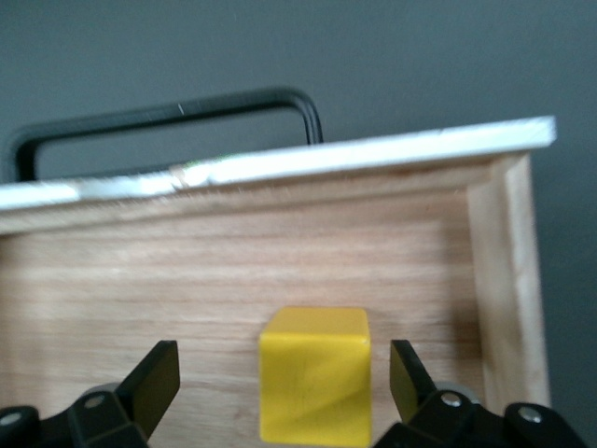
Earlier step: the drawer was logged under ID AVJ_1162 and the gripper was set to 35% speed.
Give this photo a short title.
Gripper Above a Block in a Drawer

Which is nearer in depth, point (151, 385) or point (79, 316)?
Point (151, 385)

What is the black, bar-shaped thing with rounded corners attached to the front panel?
A drawer handle

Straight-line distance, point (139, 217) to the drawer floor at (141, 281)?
Approximately 3.8 cm

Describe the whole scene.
A robot gripper with two black fingers is over an open wooden drawer that holds a yellow block. The drawer has a pale front edge and a black handle, and the surface beyond it is plain dark grey.

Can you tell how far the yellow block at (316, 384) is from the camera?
Approximately 15.0 cm

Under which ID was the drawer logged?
The drawer was logged under ID AVJ_1162.

